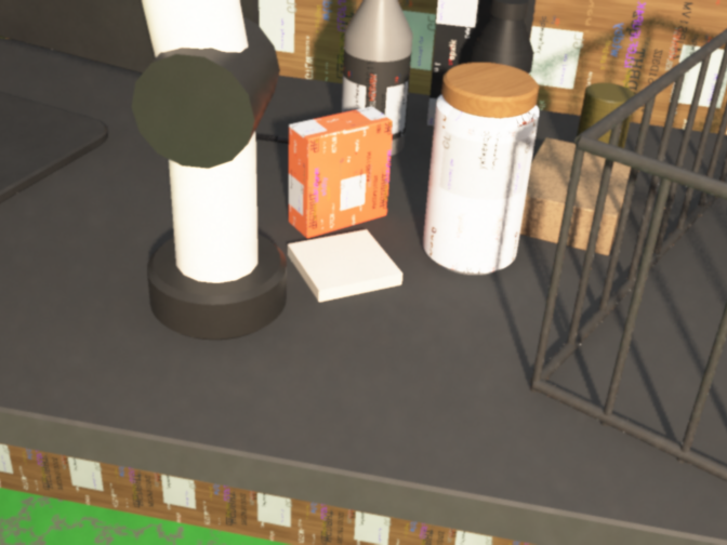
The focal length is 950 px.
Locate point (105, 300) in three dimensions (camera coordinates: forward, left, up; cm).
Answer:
(64.9, 17.4, -1.9)

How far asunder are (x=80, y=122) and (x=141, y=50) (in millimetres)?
194

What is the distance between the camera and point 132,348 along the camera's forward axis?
60.7 centimetres

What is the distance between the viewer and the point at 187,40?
524 millimetres

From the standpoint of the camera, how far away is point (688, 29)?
3.446 feet

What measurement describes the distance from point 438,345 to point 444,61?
1.127 ft

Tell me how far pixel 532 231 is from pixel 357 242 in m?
0.141

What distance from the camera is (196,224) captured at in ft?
1.931

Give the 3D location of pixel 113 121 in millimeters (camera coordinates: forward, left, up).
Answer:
(879, 229, 138)

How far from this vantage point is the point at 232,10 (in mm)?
529

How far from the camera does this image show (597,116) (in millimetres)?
802

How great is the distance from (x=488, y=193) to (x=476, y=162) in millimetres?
25

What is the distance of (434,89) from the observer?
2.902 ft

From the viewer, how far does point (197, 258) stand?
60.3cm

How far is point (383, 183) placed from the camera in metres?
0.742

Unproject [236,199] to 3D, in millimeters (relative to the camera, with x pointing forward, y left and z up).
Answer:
(584, 77, 45)
